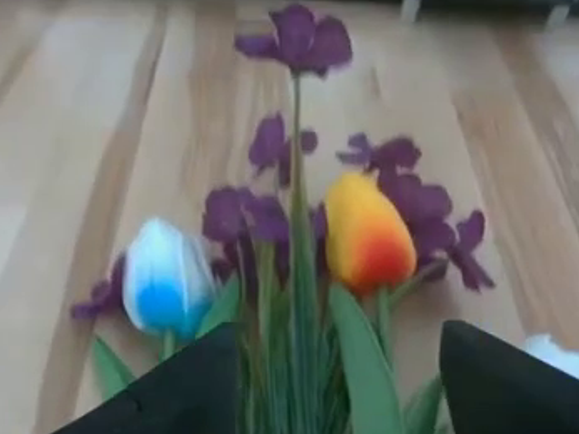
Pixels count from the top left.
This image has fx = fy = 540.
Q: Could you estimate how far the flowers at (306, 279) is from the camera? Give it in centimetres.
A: 18.3cm.
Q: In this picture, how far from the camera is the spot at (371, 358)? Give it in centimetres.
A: 17.7cm.
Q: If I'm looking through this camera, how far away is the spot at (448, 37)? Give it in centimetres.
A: 37.6cm.
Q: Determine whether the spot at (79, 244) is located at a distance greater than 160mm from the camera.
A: Yep.
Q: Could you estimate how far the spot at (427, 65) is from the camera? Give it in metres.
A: 0.352m.
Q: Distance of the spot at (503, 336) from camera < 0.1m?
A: Nope.
